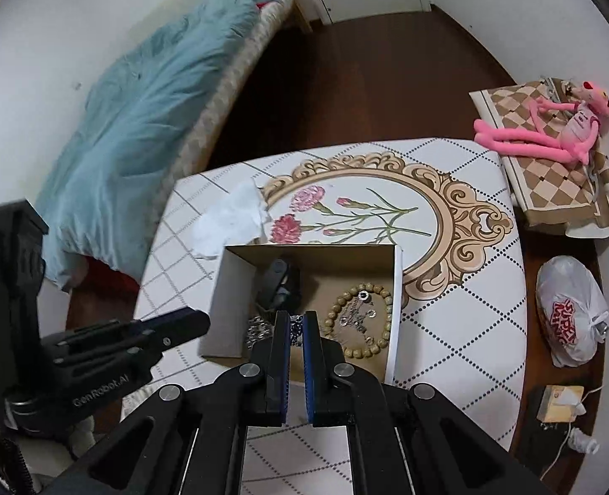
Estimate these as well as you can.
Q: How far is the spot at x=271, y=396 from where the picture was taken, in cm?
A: It's 6.7 cm away.
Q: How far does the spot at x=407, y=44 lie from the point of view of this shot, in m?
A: Close to 1.091 m.
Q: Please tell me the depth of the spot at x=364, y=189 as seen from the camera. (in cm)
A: I'd say 30.9 cm.
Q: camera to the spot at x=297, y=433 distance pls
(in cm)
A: It's 22.3 cm away.
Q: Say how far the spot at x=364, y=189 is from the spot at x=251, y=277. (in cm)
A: About 17.4 cm, straight-line.
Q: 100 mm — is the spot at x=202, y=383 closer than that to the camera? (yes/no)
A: no
